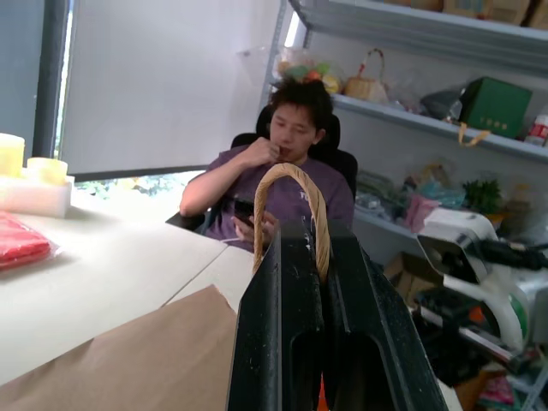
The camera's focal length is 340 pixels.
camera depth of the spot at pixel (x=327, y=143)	115.7 centimeters
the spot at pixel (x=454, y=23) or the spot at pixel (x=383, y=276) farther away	the spot at pixel (x=454, y=23)
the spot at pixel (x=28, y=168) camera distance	57.3 centimeters
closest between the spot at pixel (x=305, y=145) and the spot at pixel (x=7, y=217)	the spot at pixel (x=7, y=217)
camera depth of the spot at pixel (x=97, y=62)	91.3 centimeters
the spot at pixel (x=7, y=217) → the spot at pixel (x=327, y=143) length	91.0 centimeters
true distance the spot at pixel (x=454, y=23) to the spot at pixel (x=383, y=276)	142.6 centimeters
